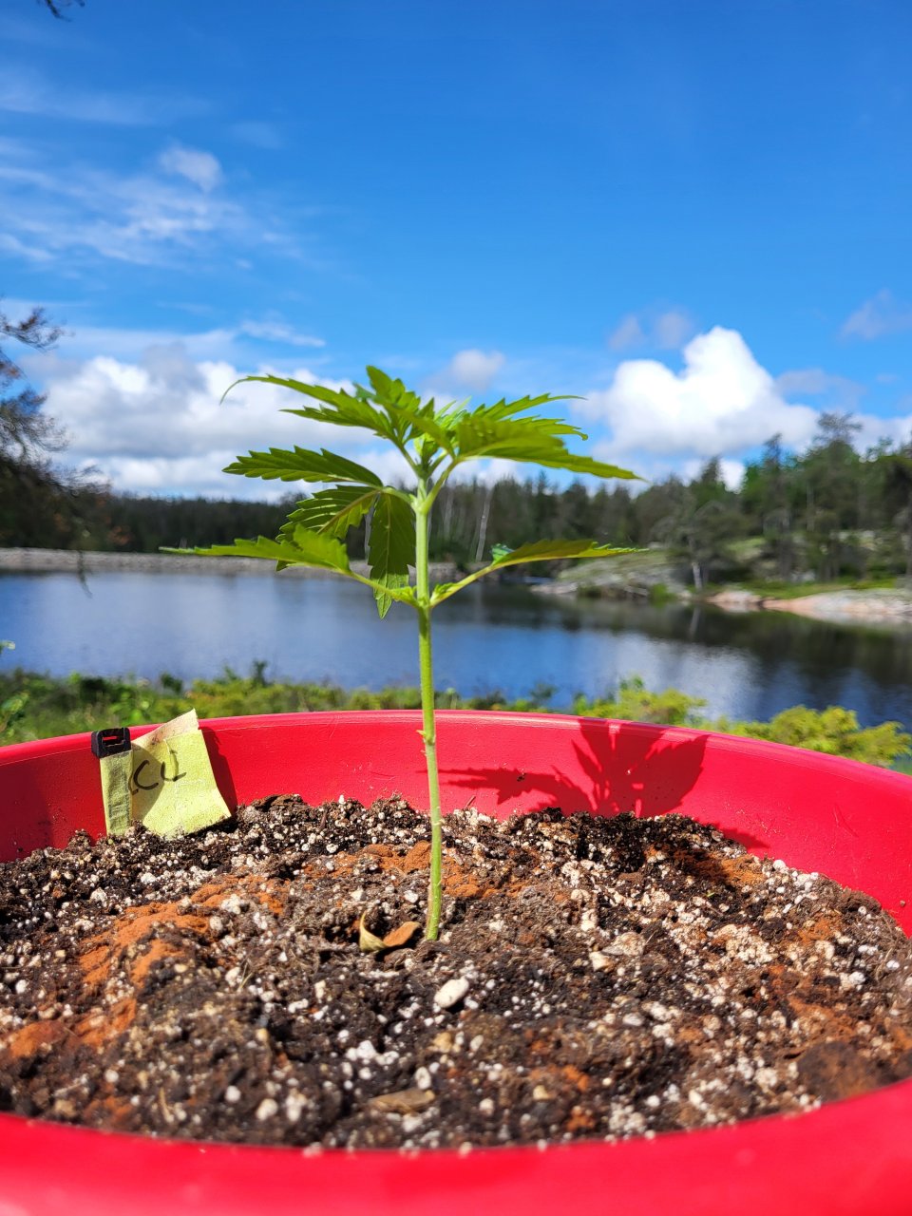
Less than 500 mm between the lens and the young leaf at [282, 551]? yes
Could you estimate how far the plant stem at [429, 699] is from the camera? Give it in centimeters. Maybe 27.8 cm.
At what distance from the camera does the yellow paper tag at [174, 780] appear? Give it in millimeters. The camera is 378 mm from the yellow paper tag at [174, 780].
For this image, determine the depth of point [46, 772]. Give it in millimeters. 358 mm, roughly.
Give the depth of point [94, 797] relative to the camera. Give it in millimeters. 371 mm, roughly.
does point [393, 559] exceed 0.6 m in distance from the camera no
